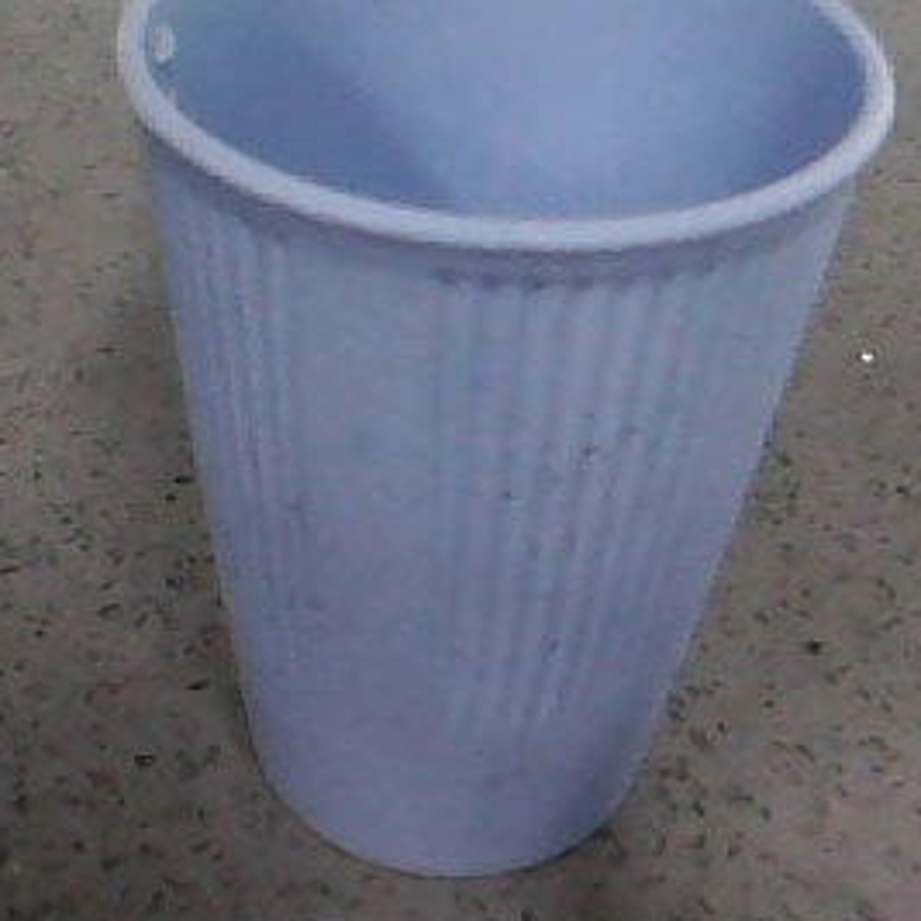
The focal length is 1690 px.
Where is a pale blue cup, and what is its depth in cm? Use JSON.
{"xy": [501, 377], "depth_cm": 15.6}
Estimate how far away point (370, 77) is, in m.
0.215
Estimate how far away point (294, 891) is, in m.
0.217
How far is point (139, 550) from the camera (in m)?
0.268
